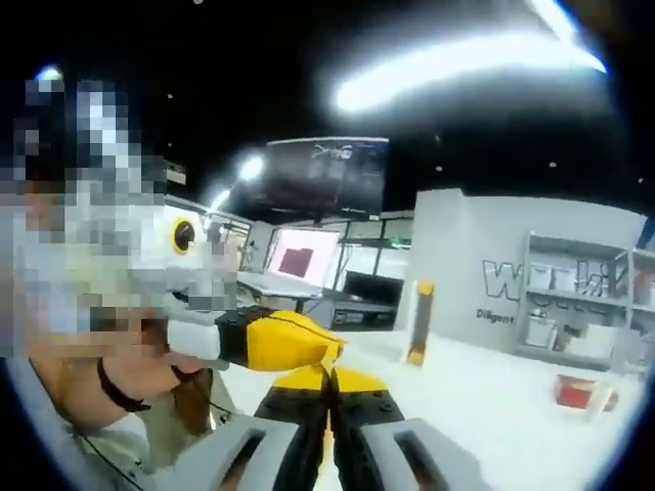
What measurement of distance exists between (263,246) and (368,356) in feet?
15.678

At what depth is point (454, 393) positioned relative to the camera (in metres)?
0.358

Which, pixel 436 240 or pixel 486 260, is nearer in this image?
pixel 486 260

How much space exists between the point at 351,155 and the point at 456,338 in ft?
8.711

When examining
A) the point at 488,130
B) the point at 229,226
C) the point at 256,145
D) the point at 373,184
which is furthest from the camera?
the point at 229,226

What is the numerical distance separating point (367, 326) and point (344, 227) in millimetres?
2985

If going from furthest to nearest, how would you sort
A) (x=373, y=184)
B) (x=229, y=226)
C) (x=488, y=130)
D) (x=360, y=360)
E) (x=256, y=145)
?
(x=229, y=226) → (x=256, y=145) → (x=488, y=130) → (x=373, y=184) → (x=360, y=360)

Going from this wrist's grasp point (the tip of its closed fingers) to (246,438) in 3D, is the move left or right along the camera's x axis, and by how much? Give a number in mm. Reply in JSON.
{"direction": "left", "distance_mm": 35}

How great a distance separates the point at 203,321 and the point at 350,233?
4949mm

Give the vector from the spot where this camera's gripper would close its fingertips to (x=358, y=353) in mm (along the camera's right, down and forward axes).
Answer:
(70, 192, 448)

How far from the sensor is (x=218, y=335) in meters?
0.097

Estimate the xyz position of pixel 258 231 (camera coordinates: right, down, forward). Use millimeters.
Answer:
(-1709, -824, 4955)

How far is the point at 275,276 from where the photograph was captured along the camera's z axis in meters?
0.875

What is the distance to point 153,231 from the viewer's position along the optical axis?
0.336 feet

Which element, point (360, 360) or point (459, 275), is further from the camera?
point (459, 275)

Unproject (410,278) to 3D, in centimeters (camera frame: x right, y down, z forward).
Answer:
(117.0, 18.4, 297.6)

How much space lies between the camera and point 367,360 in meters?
0.527

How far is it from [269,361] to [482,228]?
3155mm

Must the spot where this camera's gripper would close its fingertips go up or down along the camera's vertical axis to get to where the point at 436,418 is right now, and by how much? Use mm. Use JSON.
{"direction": "down", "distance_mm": 196}

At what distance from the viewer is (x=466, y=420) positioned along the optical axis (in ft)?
0.795

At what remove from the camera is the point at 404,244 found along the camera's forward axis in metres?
3.881

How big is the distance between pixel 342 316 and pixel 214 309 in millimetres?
2367

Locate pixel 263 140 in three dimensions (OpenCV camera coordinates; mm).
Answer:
(-962, -1825, 2661)

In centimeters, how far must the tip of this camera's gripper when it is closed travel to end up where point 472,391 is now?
47.0

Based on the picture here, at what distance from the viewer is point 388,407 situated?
0.065 meters

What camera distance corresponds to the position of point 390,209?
4.026 m

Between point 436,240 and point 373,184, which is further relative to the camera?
point 436,240
